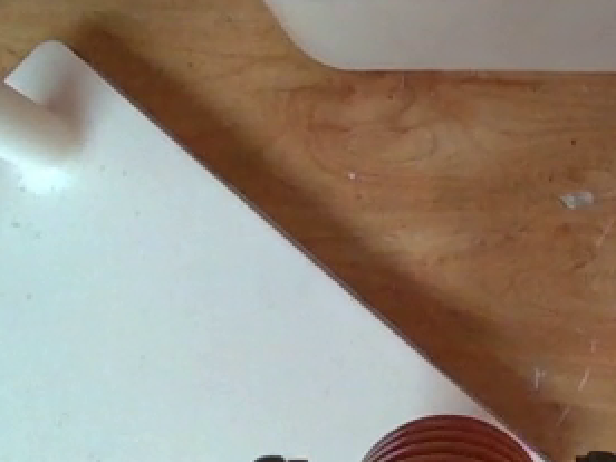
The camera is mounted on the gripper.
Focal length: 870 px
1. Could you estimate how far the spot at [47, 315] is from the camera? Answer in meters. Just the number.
0.203
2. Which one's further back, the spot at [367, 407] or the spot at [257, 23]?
spot at [257, 23]
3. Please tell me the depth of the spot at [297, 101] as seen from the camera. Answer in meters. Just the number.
0.217
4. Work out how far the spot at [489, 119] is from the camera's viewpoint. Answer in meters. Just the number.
0.208
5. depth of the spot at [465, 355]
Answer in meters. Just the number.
0.201
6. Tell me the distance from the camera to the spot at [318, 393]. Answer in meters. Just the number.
0.190
